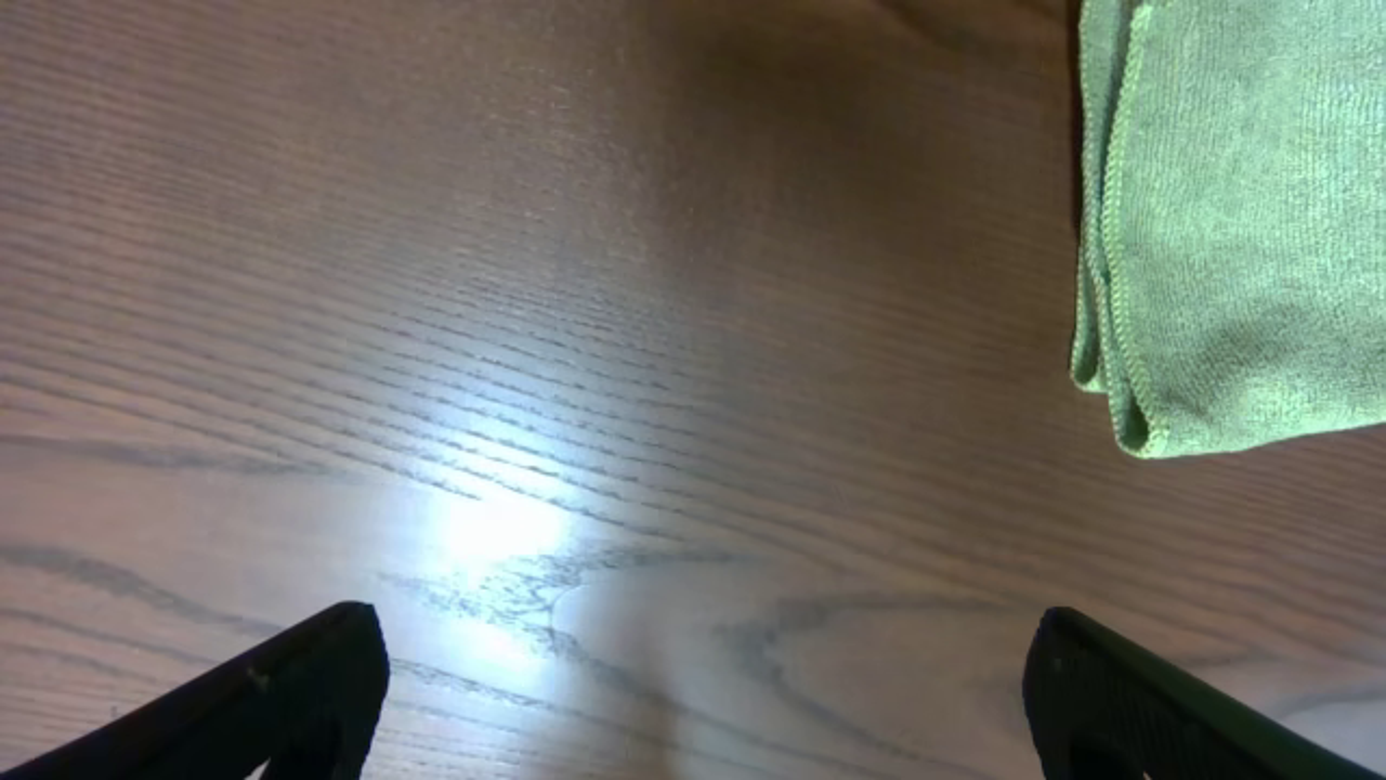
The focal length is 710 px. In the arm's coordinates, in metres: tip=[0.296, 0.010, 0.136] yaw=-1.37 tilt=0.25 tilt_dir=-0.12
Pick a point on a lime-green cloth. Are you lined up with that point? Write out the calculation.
Lime-green cloth: at (1228, 343)
Spot straight below the gripper: (660, 396)
Gap right in the picture ≈ 0.183 m
Gap up in the picture ≈ 0.021 m
Picture right, in the arm's axes = (cos(yaw), sin(yaw)) = (cos(-1.37), sin(-1.37)) = (0.199, -0.980)
Picture up, in the arm's axes = (-sin(yaw), cos(yaw)) = (0.980, 0.199)
Move = gap right · picture right + gap up · picture up = 0.183 · (0.199, -0.980) + 0.021 · (0.980, 0.199) = (0.057, -0.175) m
Goal = tip + move = (0.296, 0.010) + (0.057, -0.175) = (0.353, -0.165) m
Distance to move = √(0.057² + (-0.175)²) = 0.184 m
Lined up (within 0.02 m)? 0.184 ≥ 0.02, so no
